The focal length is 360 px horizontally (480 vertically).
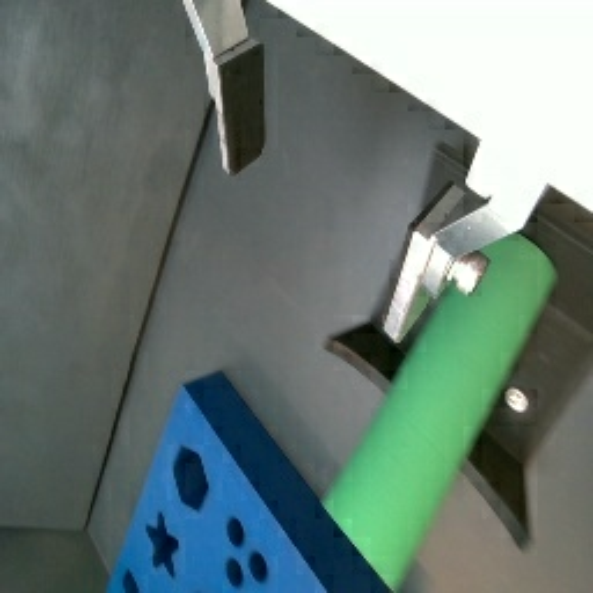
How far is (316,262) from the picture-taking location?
29.7 cm

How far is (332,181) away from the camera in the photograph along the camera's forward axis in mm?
286

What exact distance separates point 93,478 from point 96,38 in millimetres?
389

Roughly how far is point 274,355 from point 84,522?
0.37 m

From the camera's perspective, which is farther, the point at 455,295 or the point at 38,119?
the point at 38,119

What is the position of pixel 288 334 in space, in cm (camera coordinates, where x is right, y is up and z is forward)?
(-0.1, -2.3, 31.4)

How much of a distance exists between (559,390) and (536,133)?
0.20m

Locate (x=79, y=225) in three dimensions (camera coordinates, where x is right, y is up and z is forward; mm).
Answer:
(-205, 54, 353)

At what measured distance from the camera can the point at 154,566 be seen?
1.133ft

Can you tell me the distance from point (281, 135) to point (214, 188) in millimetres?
81

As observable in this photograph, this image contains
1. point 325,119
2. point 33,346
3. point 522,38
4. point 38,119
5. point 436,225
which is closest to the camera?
point 522,38

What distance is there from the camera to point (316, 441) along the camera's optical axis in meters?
0.30

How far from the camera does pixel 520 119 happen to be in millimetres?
63

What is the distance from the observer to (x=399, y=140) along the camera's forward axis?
0.26 meters

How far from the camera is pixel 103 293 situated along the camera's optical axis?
1.254ft

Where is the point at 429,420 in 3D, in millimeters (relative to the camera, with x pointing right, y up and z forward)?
(67, -44, 174)

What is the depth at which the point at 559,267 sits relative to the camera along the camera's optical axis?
0.19 meters

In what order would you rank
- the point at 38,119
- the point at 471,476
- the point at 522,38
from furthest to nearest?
the point at 38,119 > the point at 471,476 > the point at 522,38

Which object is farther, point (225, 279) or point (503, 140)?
point (225, 279)

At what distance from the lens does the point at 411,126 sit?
253 millimetres

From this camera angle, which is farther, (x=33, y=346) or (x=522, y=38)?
(x=33, y=346)

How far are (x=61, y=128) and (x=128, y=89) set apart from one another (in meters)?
0.07

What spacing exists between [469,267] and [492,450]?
14.5 cm
